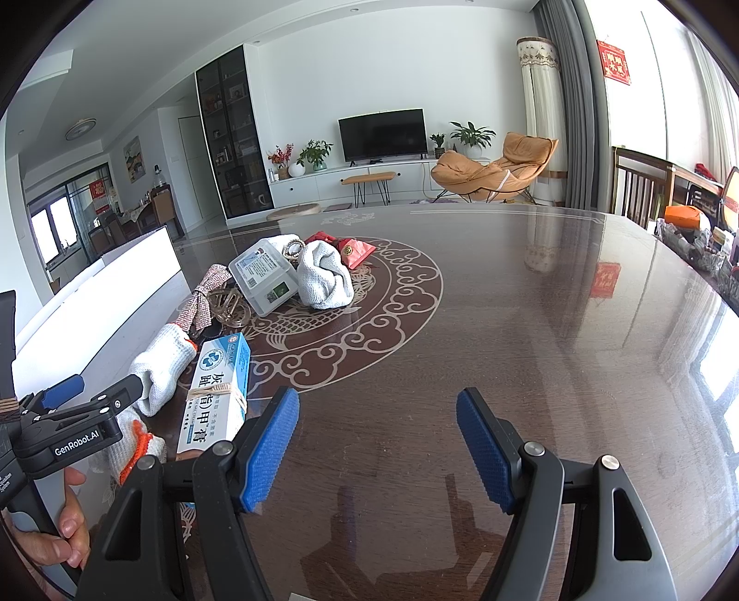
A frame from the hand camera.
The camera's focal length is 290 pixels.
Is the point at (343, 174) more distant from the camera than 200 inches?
nope
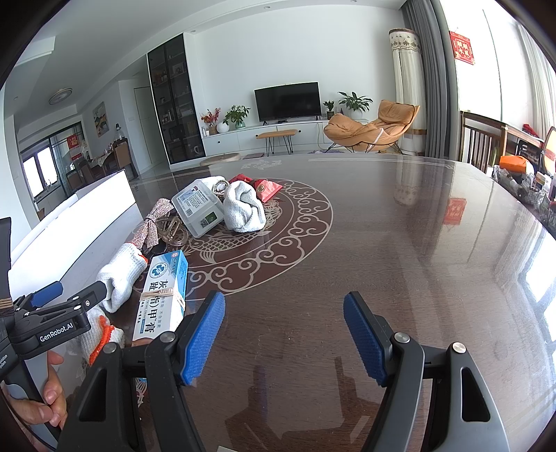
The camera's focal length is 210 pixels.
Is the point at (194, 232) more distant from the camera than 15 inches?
nope
